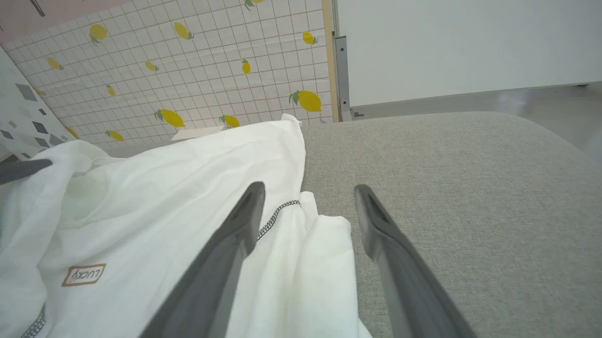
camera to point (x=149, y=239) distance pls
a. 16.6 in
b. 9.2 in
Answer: b
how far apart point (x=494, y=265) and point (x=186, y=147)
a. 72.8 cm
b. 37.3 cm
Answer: b
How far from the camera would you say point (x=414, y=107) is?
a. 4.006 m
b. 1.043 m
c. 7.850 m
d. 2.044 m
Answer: b
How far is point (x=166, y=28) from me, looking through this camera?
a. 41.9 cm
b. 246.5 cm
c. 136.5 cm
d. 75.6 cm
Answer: d
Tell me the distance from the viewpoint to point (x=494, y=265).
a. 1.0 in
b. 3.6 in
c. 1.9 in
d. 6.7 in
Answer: d
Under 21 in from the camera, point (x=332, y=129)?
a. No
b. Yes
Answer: b
